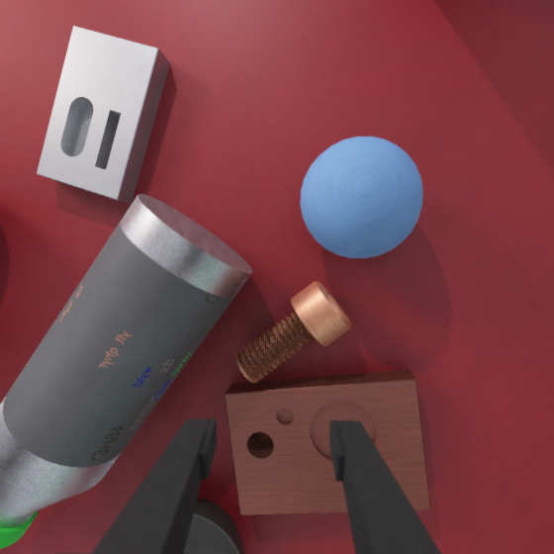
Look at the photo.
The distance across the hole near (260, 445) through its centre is 1.5 cm.
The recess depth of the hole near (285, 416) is 0.3 cm.
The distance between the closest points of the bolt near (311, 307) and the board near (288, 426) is 0.5 cm.
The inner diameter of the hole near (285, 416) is 0.9 cm.
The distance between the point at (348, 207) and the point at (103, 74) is 16.1 cm.
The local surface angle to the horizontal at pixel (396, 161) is 38 deg.
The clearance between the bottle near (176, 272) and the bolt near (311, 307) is 2.0 cm.
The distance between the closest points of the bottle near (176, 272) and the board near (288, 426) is 2.8 cm.
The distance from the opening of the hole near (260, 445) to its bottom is 1.4 cm.
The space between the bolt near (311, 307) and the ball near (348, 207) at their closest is 1.8 cm.
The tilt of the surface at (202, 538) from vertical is 90 deg.
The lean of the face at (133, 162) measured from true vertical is 1 deg.
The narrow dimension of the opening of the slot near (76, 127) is 1.5 cm.
